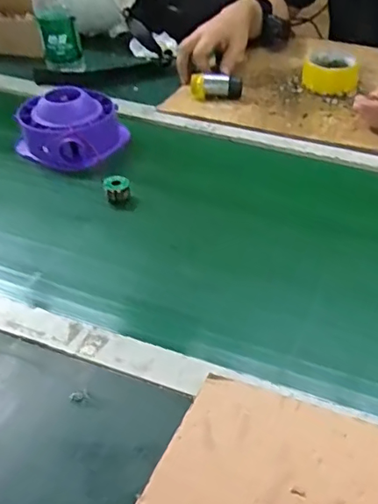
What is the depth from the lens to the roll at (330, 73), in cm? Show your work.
Edge pixels: (301, 73), (359, 73)
Physical span across the line of sight ~ 9.9 cm
Span in the image = 359 - 301 = 58 px
Focal length ~ 540 px
Distance = focal length * physical span / span in the image = 540 * 9.9 / 58 = 92.2 cm
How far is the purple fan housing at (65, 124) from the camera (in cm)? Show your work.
Edge pixels: (20, 130), (129, 131)
Physical span across the line of sight ~ 15.8 cm
Span in the image = sqrt((129 - 20)**2 + (131 - 130)**2) = 109 px
Distance = focal length * physical span / span in the image = 540 * 15.8 / 109 = 78.3 cm
